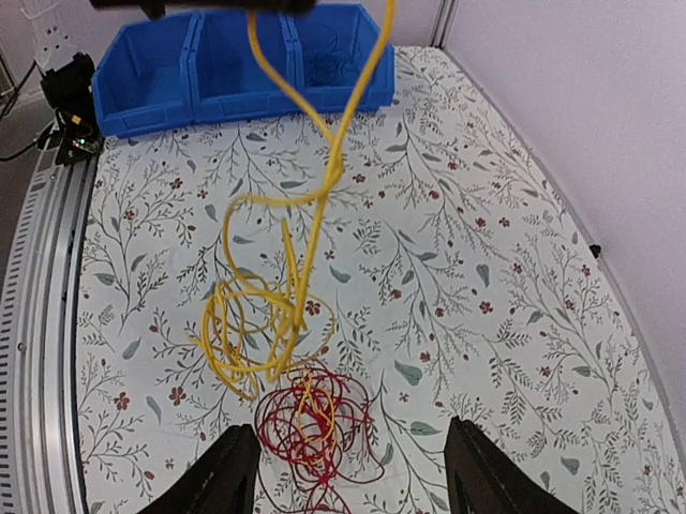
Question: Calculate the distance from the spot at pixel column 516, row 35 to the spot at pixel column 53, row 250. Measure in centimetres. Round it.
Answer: 83 centimetres

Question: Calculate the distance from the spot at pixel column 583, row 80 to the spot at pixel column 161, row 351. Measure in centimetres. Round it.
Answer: 68 centimetres

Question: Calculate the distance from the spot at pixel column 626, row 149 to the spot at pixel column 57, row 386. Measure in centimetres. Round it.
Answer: 78 centimetres

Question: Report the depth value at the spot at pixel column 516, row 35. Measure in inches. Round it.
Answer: 22 inches

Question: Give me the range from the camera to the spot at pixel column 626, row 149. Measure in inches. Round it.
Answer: 16 inches

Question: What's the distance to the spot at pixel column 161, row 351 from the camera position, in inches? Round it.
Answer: 13 inches

